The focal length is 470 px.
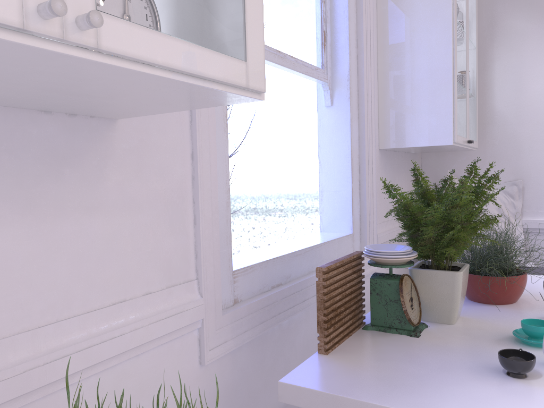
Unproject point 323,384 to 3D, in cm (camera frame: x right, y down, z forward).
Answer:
(12, 41, 108)

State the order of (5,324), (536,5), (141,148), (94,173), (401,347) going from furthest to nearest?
1. (536,5)
2. (401,347)
3. (141,148)
4. (94,173)
5. (5,324)

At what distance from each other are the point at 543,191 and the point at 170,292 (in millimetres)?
2715

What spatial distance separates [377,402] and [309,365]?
24cm

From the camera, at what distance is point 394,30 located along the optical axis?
250cm

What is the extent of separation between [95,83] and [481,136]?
303cm

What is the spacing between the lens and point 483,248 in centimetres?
172

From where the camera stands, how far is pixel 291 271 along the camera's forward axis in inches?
71.6

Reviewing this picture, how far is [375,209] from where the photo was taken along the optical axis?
2.50 metres

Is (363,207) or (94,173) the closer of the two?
(94,173)

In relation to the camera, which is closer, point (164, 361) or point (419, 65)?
point (164, 361)

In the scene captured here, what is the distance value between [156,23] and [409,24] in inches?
85.1

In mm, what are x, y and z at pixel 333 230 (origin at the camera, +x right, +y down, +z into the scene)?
(317, 137, 2409)

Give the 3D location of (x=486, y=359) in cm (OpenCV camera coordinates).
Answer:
(55, 40, 120)

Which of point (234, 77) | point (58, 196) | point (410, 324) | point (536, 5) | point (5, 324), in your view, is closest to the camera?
point (234, 77)

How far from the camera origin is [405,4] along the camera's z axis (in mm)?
2461

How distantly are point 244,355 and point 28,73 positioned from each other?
1118 millimetres

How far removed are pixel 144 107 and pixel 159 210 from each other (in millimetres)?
337

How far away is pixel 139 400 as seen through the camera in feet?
3.64

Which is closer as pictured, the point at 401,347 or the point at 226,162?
the point at 401,347

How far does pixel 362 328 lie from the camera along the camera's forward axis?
1.46 m

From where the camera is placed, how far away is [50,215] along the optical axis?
911 mm

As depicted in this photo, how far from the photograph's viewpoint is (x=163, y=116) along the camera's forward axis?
1.17 meters
